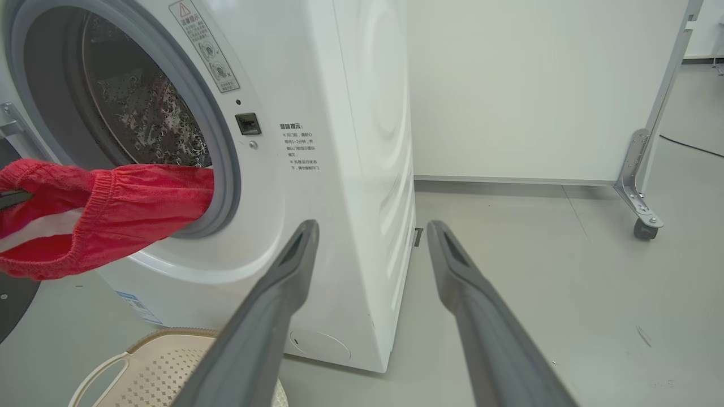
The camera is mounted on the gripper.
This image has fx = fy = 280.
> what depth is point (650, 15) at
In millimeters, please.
approximately 554 mm
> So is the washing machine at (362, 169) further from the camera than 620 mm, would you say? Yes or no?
no
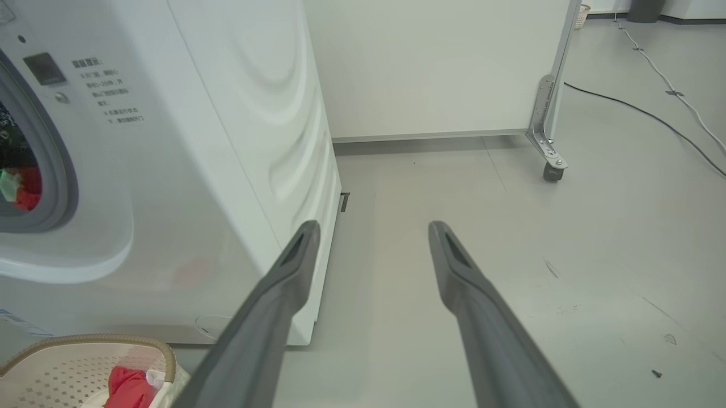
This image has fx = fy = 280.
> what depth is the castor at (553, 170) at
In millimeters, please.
approximately 734 mm
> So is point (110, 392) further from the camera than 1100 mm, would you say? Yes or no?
no
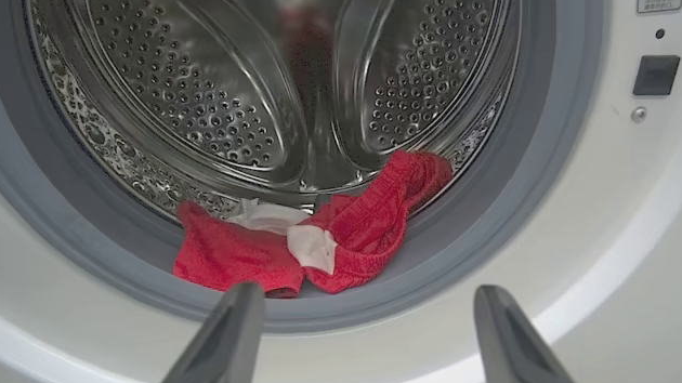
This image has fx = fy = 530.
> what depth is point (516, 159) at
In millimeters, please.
approximately 310 mm
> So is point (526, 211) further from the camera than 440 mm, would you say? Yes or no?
no
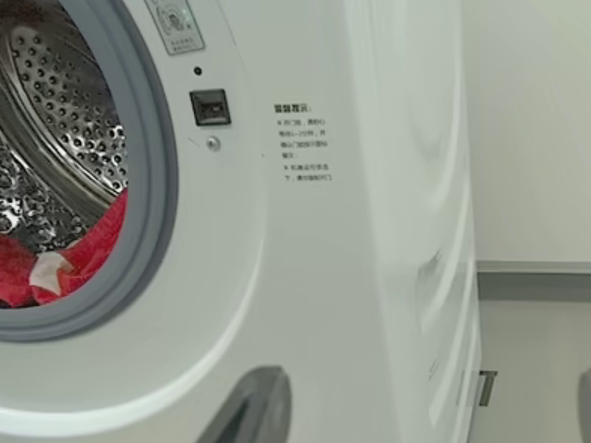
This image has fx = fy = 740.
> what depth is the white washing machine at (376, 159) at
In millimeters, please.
approximately 469 mm
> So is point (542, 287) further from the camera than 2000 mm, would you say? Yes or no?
no
